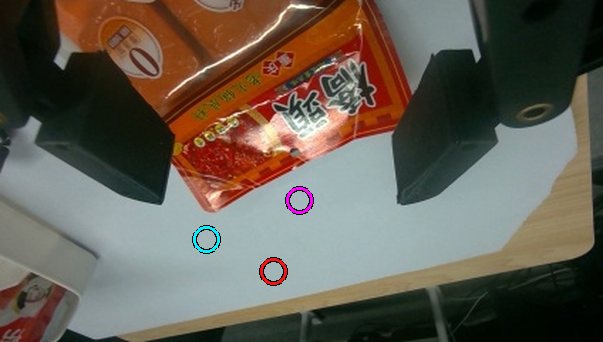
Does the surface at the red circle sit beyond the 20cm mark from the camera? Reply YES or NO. YES
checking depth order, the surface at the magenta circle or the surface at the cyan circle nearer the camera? the surface at the magenta circle
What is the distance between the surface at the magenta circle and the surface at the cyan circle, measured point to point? 13cm
